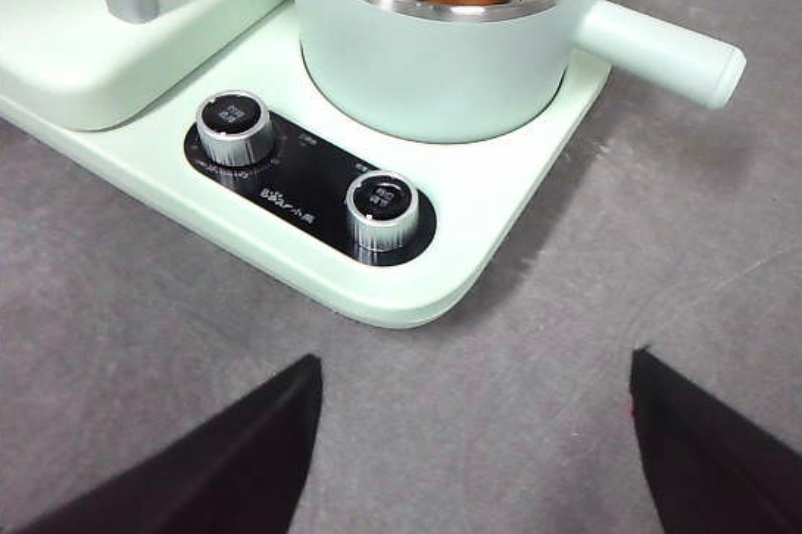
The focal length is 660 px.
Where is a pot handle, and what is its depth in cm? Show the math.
Position in the image: (690, 63)
Edges: (585, 16), (737, 84)
Size in pixels = √((737 - 585)² + (84 - 16)²) = 167 px
Physical size ≈ 7.9 cm
Distance = focal length · physical size / size in pixels = 660 · 7.9 / 167 = 31.2 cm
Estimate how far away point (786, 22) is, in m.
0.533
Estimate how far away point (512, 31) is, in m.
0.294
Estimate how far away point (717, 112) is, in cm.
46.4
